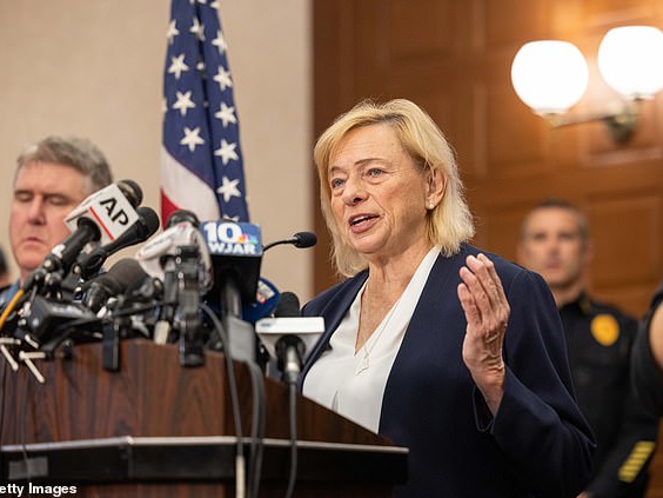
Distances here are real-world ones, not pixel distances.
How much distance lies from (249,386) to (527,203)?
5240mm

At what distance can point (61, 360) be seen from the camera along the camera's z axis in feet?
7.64

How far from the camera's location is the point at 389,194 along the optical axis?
3487mm

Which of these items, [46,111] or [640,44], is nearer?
[640,44]

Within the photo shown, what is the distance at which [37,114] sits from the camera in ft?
29.5

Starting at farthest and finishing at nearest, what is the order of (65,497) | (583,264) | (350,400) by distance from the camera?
1. (583,264)
2. (350,400)
3. (65,497)

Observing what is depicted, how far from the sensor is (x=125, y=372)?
7.24ft

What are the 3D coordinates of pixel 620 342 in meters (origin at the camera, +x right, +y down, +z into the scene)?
(1.22, 0.39, 5.80)

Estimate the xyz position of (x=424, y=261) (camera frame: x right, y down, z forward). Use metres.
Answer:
(0.24, 0.03, 3.47)

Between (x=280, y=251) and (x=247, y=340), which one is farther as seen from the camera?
(x=280, y=251)

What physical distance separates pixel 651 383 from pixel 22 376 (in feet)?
3.87

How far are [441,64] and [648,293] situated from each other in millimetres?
1820

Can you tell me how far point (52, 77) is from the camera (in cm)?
899

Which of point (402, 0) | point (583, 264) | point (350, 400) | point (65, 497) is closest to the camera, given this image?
point (65, 497)

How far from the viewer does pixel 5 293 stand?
474cm

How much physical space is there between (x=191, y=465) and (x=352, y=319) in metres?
1.46

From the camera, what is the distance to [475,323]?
9.18 ft

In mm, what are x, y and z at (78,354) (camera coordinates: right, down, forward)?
(-422, 176, 2300)

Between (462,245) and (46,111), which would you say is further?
(46,111)

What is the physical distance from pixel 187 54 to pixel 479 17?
2.99 metres

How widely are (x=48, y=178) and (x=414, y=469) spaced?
1.88 metres

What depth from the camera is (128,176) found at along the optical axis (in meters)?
8.58

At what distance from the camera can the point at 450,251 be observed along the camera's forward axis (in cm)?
346
